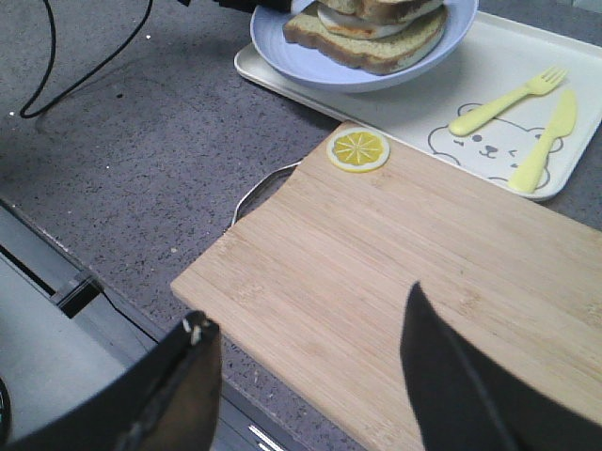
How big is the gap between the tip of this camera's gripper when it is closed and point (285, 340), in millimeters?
211

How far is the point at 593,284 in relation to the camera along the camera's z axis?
33.6 cm

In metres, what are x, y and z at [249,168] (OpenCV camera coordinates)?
(-0.047, -0.045, 0.449)

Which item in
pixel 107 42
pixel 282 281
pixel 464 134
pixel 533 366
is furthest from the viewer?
pixel 107 42

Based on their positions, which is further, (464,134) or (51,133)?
(51,133)

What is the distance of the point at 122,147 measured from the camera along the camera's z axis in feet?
1.562

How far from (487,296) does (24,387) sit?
52.65 inches

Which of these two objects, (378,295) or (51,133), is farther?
(51,133)

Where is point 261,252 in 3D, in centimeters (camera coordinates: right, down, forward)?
(-2.9, 3.0, 36.6)

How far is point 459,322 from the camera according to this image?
1.058 ft

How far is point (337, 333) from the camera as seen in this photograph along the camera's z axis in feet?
1.056

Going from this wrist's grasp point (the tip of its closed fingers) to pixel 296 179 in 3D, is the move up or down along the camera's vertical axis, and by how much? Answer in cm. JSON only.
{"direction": "up", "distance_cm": 6.3}

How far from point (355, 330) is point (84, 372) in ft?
3.893

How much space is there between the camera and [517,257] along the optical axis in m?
0.353

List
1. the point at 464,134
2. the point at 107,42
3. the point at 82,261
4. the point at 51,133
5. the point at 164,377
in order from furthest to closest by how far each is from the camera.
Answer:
1. the point at 107,42
2. the point at 51,133
3. the point at 464,134
4. the point at 82,261
5. the point at 164,377

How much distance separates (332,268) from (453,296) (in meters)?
0.090

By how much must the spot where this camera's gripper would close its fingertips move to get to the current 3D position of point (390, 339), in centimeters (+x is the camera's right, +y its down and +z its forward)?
(6.0, 5.3, 20.0)

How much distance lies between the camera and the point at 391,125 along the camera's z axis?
1.553 feet

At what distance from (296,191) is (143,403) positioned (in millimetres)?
336

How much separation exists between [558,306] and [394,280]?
11.2 cm

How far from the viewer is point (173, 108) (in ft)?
1.684

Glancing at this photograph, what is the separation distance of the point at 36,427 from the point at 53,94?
3.353 feet

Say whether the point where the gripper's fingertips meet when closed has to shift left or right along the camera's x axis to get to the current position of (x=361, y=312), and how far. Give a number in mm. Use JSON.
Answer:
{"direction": "right", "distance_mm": 42}

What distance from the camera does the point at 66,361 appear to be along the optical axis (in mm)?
1295

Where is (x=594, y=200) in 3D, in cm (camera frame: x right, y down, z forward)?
(25.7, -1.2, 40.5)

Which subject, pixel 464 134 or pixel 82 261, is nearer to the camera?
pixel 82 261

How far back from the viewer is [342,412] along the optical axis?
0.952 ft
